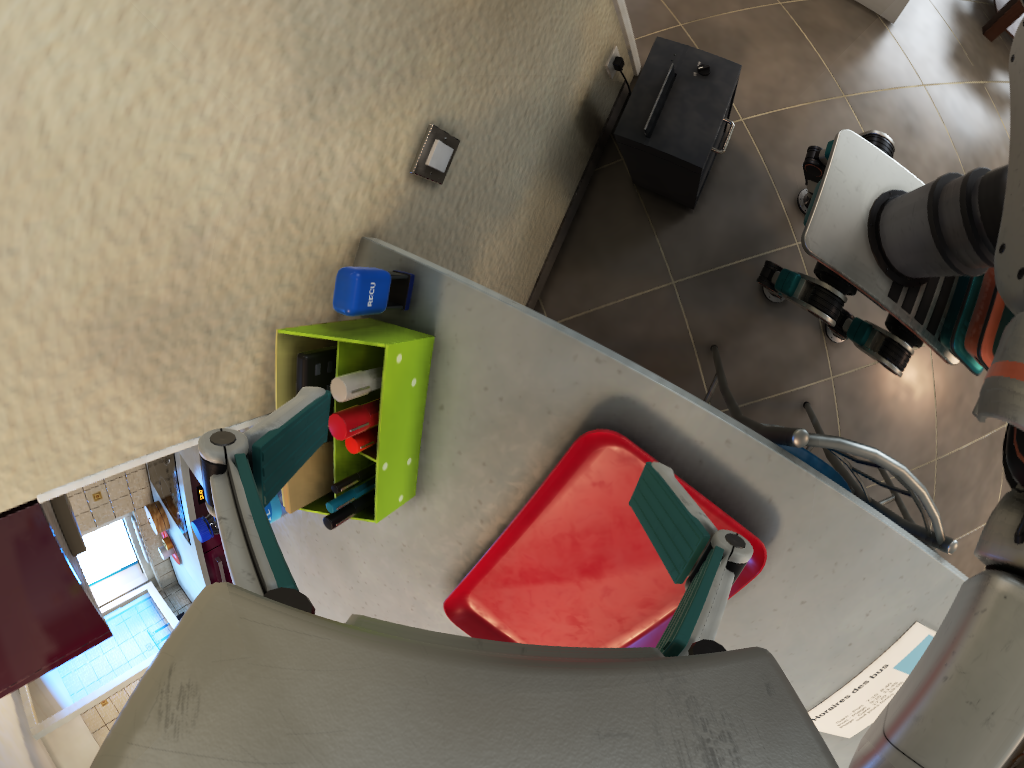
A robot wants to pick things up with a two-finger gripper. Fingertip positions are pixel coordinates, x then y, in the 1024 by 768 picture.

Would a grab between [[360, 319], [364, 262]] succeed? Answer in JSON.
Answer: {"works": true}

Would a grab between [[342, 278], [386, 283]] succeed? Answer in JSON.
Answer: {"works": true}

